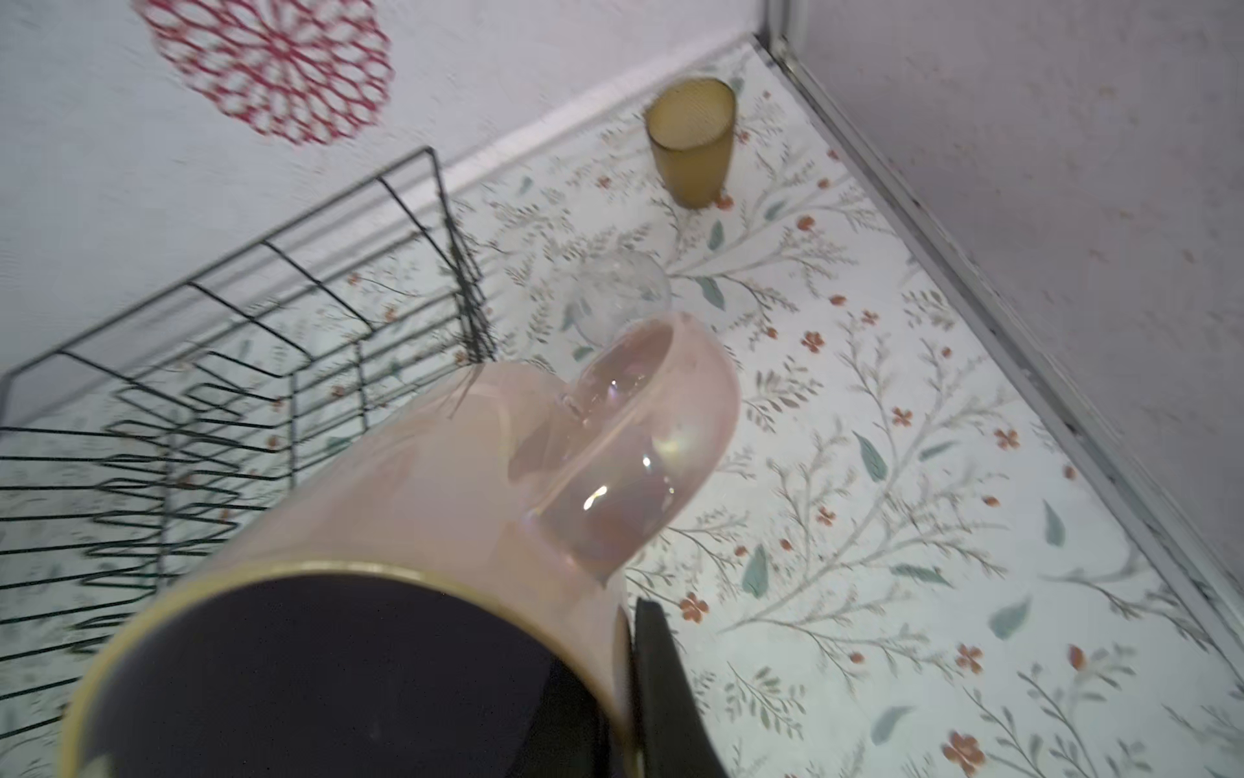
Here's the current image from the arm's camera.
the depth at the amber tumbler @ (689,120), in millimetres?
The amber tumbler @ (689,120) sits about 365 millimetres away.
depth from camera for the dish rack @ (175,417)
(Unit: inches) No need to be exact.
The dish rack @ (175,417) sits about 19 inches away.
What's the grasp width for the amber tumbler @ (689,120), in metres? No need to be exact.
Somewhere near 0.07 metres.
